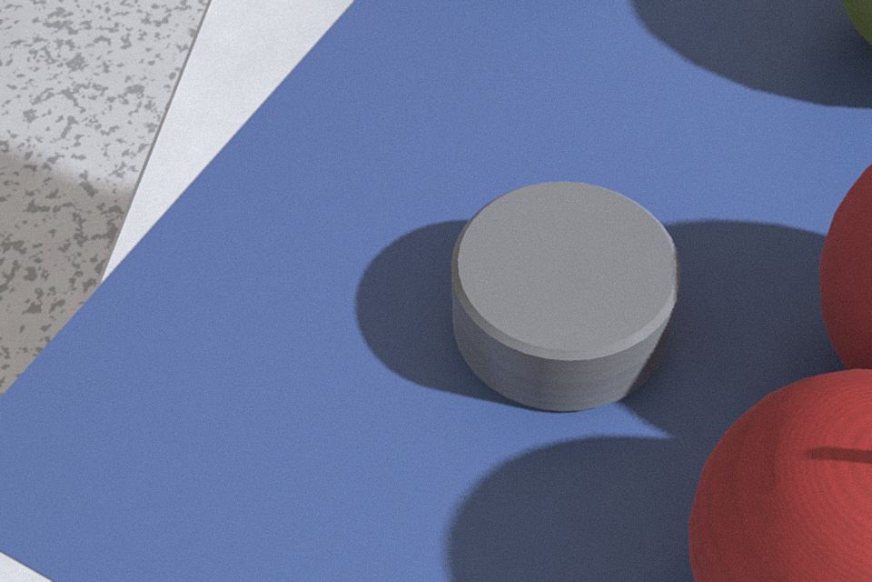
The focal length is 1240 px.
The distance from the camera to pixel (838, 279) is 24 centimeters.
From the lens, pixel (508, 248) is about 27 centimeters away.
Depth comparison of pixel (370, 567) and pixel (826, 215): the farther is pixel (826, 215).
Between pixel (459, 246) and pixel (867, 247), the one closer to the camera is pixel (867, 247).
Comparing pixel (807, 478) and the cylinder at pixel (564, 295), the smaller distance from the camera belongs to pixel (807, 478).
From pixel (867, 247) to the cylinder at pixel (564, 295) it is 6 centimeters.
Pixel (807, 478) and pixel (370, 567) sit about 9 centimeters from each other.
